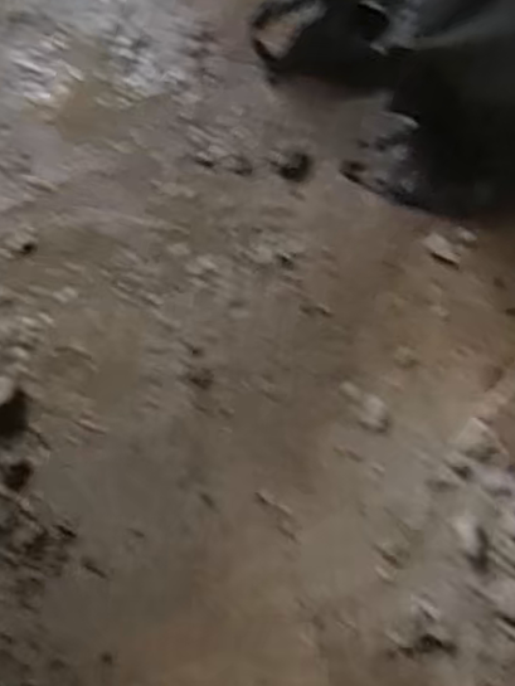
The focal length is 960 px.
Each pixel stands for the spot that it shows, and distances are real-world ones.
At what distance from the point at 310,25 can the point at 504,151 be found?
237 millimetres

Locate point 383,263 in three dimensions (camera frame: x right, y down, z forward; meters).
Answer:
(0.118, -0.075, 0.899)

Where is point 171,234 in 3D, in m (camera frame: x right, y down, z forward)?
(-0.085, -0.107, 0.939)

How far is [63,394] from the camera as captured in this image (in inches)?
35.64

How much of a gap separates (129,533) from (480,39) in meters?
0.528

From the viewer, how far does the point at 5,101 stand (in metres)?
0.992

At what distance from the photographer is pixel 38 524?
870mm

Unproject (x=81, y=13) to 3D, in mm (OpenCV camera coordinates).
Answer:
(-192, -359, 1007)

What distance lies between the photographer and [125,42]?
994 millimetres

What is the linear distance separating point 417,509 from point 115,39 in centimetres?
57.0

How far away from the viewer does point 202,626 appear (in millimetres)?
840

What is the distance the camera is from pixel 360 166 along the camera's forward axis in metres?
0.928

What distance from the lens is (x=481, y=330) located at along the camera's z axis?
86.6cm

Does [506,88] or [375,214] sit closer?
[506,88]

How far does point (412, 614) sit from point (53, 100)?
0.612m

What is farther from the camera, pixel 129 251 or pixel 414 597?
pixel 129 251

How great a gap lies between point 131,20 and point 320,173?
0.273 m

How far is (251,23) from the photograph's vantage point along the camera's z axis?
95.6 centimetres

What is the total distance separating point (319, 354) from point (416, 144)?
219 millimetres

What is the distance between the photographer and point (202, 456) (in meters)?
0.879

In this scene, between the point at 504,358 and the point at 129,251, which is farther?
the point at 129,251
